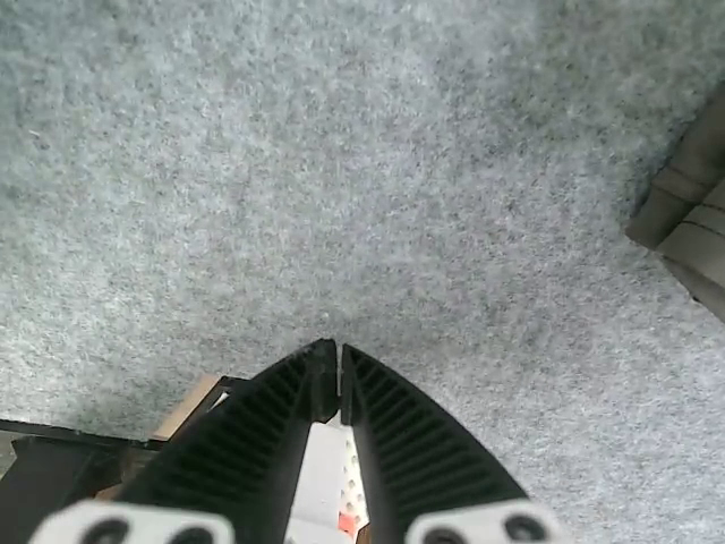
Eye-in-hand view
How far off is pixel (57, 287) from pixel (286, 141)?
[A] 68 millimeters [B] 123 millimeters
=> [B] 123 millimeters
Pixel (410, 203) closer than 110 millimeters to the lens?
[A] Yes [B] No
=> [B] No
How far away from the viewer does pixel (57, 287) sit?
[A] 220 millimeters [B] 435 millimeters [C] 858 millimeters
=> [A] 220 millimeters
Is the separation between pixel (689, 478) and the camera under 100 millimeters?
[A] No [B] Yes
=> [A] No
how far pixel (698, 156) from pixel (92, 339)
[A] 253 millimeters [B] 441 millimeters
=> [A] 253 millimeters
